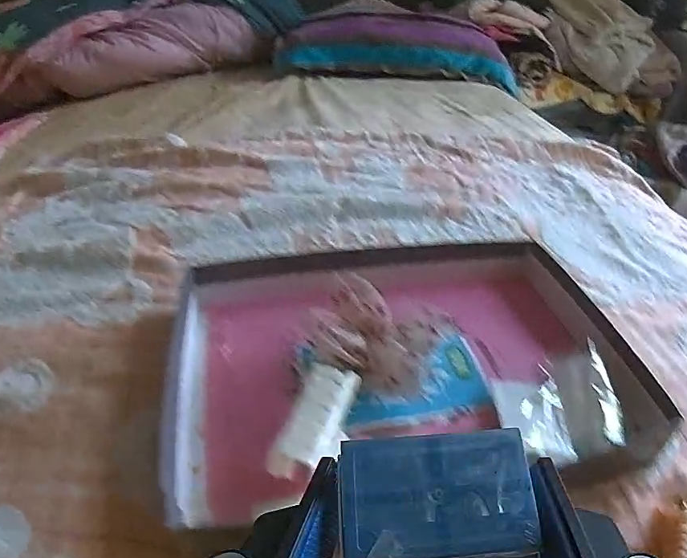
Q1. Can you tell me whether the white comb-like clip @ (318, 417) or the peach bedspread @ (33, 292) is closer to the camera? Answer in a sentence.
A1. Between the white comb-like clip @ (318, 417) and the peach bedspread @ (33, 292), the lens is nearest to the white comb-like clip.

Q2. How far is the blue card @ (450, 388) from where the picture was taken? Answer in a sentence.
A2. From the lens, the blue card @ (450, 388) is about 31.8 cm away.

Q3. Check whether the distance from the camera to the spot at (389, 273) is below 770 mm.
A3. Yes.

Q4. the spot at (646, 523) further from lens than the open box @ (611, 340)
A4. No.

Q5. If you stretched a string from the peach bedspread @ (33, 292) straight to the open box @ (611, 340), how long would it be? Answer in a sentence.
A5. The distance separating the peach bedspread @ (33, 292) and the open box @ (611, 340) is roughly 51.1 cm.

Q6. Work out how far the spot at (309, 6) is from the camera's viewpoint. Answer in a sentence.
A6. The depth of the spot at (309, 6) is 177.3 cm.

